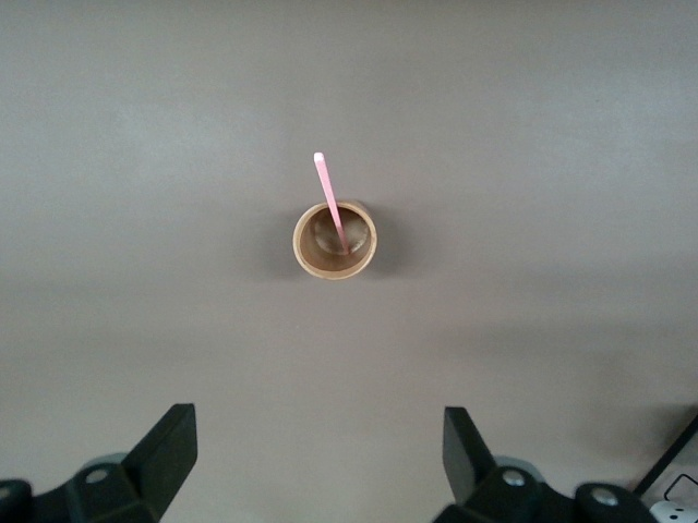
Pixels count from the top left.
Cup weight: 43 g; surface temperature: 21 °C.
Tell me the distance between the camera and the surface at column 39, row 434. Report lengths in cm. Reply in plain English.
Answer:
Seen from the camera, the surface at column 39, row 434 lies at a depth of 62.0 cm.
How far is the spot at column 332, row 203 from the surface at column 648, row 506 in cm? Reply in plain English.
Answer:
In the real scene, the spot at column 332, row 203 and the surface at column 648, row 506 are separated by 62.5 cm, point to point.
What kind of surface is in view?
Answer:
A plain, smooth grey surface
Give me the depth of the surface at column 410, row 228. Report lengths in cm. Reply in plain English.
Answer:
The surface at column 410, row 228 lies at roughly 53.6 cm from the camera.
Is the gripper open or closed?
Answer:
Wide open
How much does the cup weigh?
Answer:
The cup weighs 43 g.
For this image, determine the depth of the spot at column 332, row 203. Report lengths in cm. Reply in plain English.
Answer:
Measured from the camera, the spot at column 332, row 203 is 39.1 cm away.
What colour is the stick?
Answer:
Pink with a whitish tip
